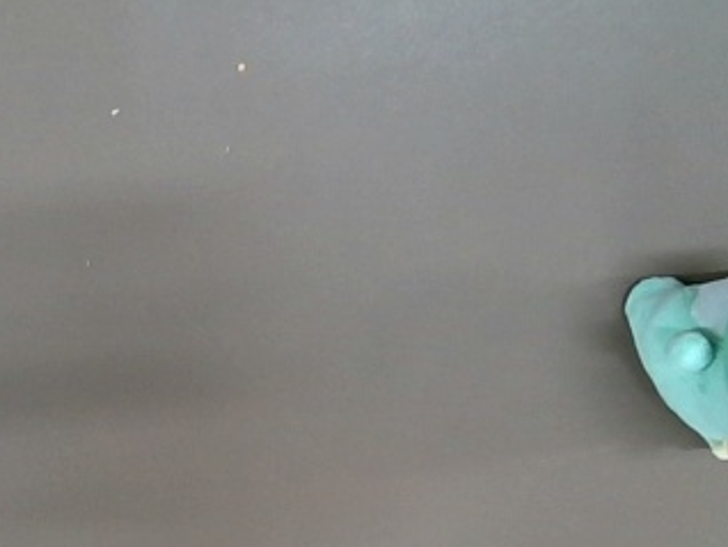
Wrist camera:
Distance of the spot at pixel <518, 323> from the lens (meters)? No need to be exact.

0.60

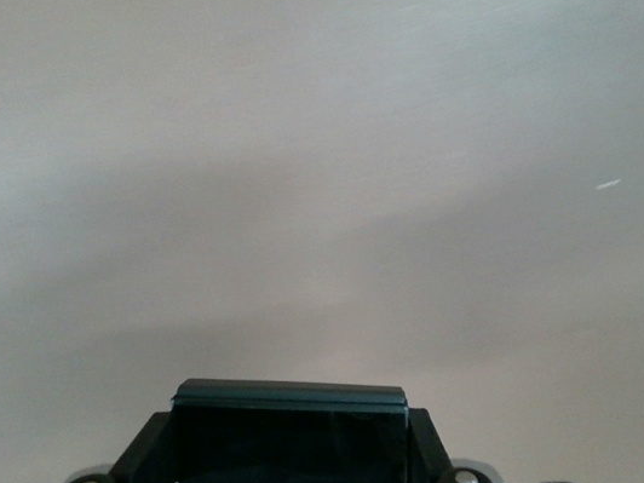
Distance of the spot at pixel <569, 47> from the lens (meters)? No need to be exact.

0.26

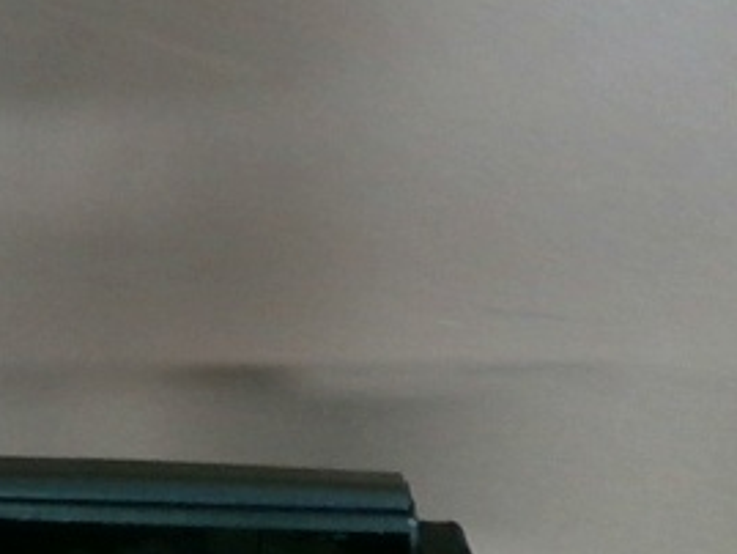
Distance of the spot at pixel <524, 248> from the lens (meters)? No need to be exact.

0.19

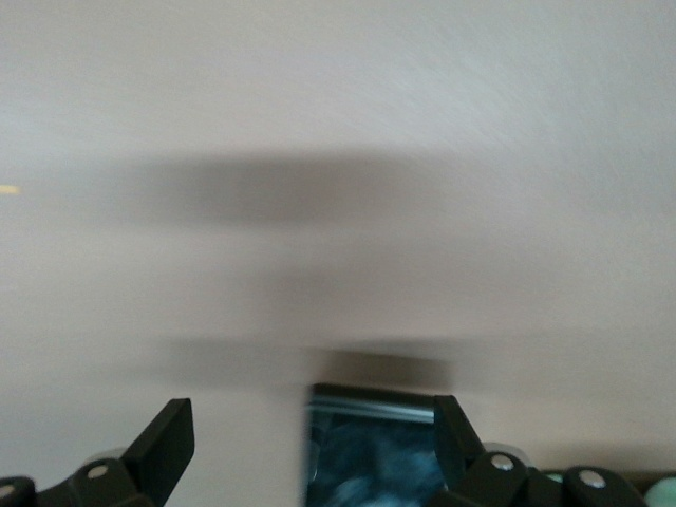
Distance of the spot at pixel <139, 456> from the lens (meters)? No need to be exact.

0.11

